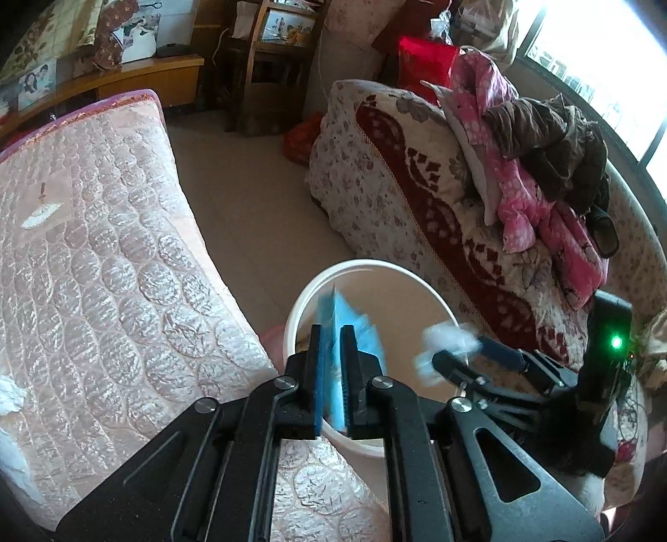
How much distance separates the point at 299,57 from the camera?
0.98m

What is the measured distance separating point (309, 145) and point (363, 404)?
1158 mm

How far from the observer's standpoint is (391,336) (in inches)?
17.92

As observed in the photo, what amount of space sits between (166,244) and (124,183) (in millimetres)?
123

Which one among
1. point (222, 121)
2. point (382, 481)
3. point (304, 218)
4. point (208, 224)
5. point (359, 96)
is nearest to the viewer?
point (382, 481)

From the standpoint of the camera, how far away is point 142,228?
0.19m

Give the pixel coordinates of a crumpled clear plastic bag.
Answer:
(446, 338)

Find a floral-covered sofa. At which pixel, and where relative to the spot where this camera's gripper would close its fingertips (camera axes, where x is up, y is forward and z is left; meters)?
(396, 187), offset (0.243, 0.463, -0.165)

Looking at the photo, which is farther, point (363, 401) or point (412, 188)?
point (412, 188)

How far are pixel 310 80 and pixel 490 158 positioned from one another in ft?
3.65

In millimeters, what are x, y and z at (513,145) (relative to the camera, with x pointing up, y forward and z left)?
(274, 398, -398)

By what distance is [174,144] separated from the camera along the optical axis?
0.97 meters

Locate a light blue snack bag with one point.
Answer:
(359, 327)

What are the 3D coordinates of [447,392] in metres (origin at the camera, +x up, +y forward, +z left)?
(-0.171, 0.310, -0.169)

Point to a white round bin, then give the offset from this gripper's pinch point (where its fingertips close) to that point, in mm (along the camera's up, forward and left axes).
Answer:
(354, 263), offset (47, 219, -35)

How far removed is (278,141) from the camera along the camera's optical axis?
1197mm

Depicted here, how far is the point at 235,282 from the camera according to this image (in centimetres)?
70.3

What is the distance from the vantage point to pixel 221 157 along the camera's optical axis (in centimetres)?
100.3

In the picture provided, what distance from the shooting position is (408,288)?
38.6cm

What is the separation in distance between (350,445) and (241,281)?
0.58 m

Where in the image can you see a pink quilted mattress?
(104, 250)

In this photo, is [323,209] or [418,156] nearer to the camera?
[418,156]
